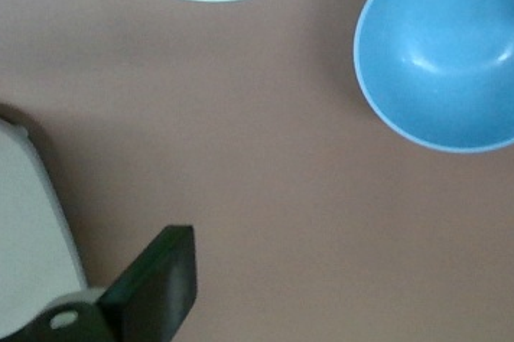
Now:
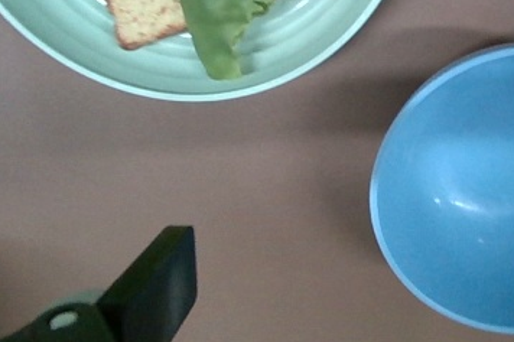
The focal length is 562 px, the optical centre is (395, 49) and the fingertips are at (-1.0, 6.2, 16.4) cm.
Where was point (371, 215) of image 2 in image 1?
[356, 75]
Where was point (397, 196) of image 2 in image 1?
[374, 59]
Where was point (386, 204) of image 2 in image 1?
[366, 64]
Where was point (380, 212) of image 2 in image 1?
[362, 71]
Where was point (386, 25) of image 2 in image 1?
out of view
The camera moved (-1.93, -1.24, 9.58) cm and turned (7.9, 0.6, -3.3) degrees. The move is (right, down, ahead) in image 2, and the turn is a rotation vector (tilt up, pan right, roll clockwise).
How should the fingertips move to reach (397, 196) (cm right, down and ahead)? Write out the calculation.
In image 1: (374, 59)
Lens distortion: small
Without the rotation = (374, 59) rotated by (-7.9, -0.6, 3.3) degrees = (365, 136)
Shift in y = 136 - 196 = -60 px
Pixels from centre = 136 - 49 = 87 px
Depth = (focal length × move down - pixels from centre × move ahead) / shift = (562 × (-1.24) - 87 × 9.58) / (-60) = (-696.88 - 833.46) / (-60) = -1530.34 / (-60) = 25.5 cm
Right of the camera = (x - centre x) × depth / focal length = (397 - 395) × 25.5 / 562 = 0.1 cm
Down from the camera = (y - centre y) × depth / focal length = (196 - 49) × 25.5 / 562 = 6.7 cm
From the fingertips = (right, down, depth) - fingertips = (0.1, 6.7, 25.5) - (-1.0, 6.2, 16.4) = (1.1, 0.5, 9.1) cm
Between the fingers? no
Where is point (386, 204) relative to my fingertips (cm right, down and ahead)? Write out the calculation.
In image 1: (366, 64)
Lens distortion: small
Without the rotation = (366, 64) rotated by (-7.9, -0.6, 3.3) degrees = (357, 140)
Shift in y = 140 - 204 = -64 px
Pixels from centre = 140 - 49 = 91 px
Depth = (focal length × move down - pixels from centre × move ahead) / shift = (562 × (-1.24) - 91 × 9.58) / (-64) = (-696.88 - 871.78) / (-64) = -1568.66 / (-64) = 24.5 cm
Right of the camera = (x - centre x) × depth / focal length = (386 - 395) × 24.5 / 562 = -0.4 cm
Down from the camera = (y - centre y) × depth / focal length = (204 - 49) × 24.5 / 562 = 6.8 cm
From the fingertips = (right, down, depth) - fingertips = (-0.4, 6.8, 24.5) - (-1.0, 6.2, 16.4) = (0.6, 0.6, 8.1) cm
Between the fingers? no
